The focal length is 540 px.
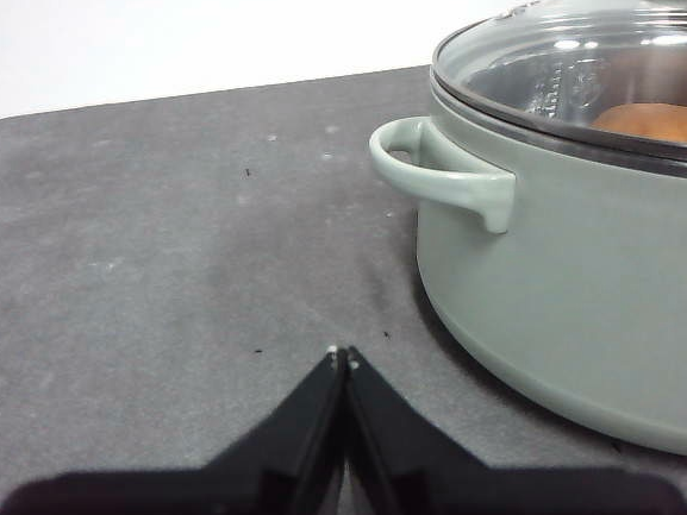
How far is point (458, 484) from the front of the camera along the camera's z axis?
5.5 centimetres

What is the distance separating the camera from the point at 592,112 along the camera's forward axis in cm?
32.6

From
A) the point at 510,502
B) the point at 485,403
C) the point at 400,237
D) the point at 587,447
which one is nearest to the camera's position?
the point at 510,502

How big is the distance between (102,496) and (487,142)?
0.18m

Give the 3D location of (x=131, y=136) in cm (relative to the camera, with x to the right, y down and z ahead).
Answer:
(-23.4, -13.4, 59.9)

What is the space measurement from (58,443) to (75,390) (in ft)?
0.11

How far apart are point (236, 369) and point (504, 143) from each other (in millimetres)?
182

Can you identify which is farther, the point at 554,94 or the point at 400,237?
the point at 400,237

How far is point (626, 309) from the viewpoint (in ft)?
0.61

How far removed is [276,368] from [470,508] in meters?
0.25

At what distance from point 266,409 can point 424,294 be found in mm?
121

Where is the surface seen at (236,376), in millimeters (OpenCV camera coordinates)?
(-57, 63, 287)

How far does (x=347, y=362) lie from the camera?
0.12m

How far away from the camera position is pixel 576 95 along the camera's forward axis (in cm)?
32.4

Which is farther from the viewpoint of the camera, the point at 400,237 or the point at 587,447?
the point at 400,237

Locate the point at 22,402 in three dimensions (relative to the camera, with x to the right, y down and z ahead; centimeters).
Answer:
(-16.7, 7.6, 28.2)

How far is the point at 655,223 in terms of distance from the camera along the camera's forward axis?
0.17 metres

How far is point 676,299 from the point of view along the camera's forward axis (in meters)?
0.18

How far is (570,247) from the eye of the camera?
0.620 feet

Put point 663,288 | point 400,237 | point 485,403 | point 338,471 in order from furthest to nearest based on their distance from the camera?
point 400,237
point 485,403
point 663,288
point 338,471

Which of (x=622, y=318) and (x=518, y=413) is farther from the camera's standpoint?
(x=518, y=413)

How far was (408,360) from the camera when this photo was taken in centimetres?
28.7

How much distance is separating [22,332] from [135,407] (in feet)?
0.36
